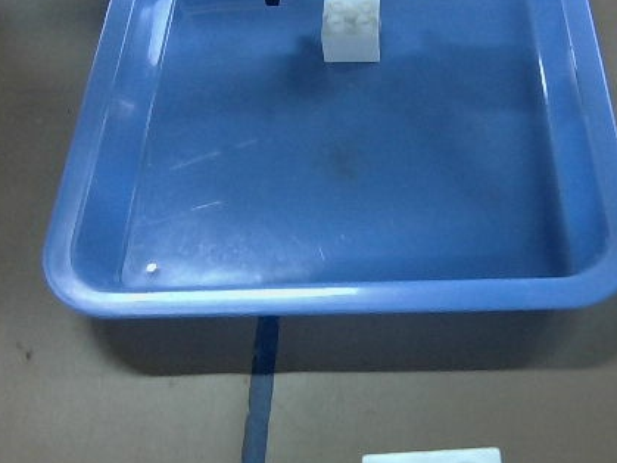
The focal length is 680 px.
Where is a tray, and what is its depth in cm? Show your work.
Pixel: (249, 177)
Endpoints: (80, 116), (611, 116)
Size in pixels = 611 - 80 = 531 px
True size ~ 26.3 cm
Distance from the camera = focal length * true size / size in pixels = 680 * 26.3 / 531 = 33.7 cm
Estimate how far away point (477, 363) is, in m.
0.299
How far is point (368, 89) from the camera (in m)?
0.384
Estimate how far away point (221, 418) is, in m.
0.293
